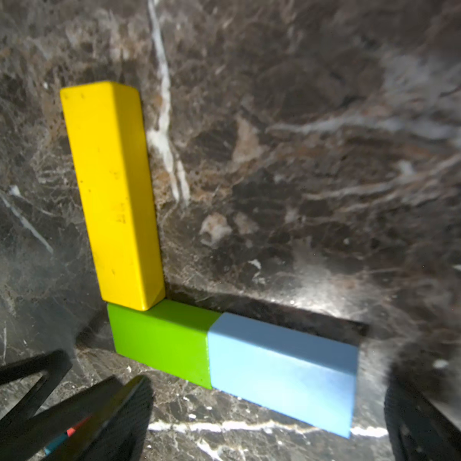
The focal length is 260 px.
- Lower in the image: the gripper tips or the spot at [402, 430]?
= the spot at [402, 430]
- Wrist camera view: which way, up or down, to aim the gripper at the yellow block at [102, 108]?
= up
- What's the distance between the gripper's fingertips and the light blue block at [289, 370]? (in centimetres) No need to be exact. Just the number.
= 1
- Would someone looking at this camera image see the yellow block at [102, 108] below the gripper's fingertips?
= no
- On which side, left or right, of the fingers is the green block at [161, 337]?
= left
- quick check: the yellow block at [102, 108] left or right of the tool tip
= left
